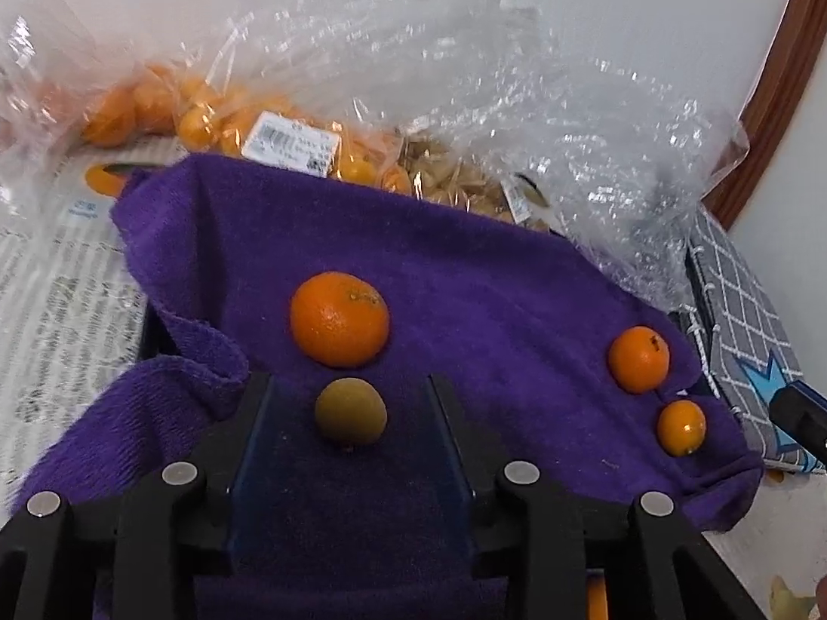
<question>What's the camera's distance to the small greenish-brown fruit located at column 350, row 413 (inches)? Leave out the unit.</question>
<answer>6.2</answer>
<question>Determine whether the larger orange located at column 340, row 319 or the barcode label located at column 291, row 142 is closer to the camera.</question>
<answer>larger orange</answer>
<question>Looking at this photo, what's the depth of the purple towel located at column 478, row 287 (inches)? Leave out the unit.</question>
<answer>10.9</answer>
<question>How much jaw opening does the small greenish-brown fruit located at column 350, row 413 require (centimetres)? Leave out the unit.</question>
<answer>2.6</answer>
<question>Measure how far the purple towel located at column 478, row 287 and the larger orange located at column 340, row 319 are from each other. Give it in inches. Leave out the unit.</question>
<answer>5.1</answer>
